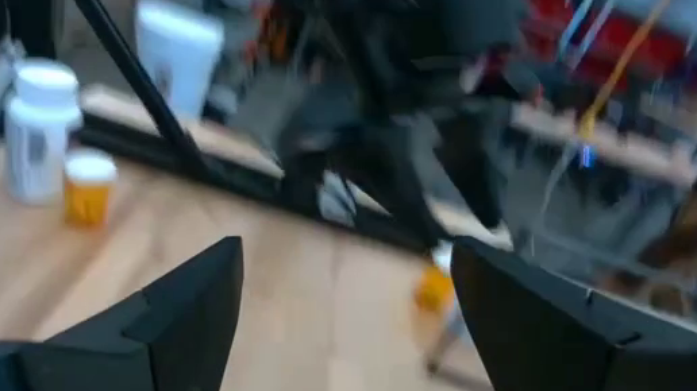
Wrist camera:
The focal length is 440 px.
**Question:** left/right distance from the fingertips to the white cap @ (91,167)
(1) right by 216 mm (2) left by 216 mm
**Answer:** 2

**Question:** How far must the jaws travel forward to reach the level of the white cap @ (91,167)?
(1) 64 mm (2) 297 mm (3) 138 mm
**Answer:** 2

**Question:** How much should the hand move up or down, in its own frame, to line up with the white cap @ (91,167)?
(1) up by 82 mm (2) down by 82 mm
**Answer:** 2

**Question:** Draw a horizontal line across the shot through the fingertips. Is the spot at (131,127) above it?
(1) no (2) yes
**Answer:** 2

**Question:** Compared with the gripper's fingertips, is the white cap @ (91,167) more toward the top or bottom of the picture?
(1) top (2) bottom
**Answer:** 1

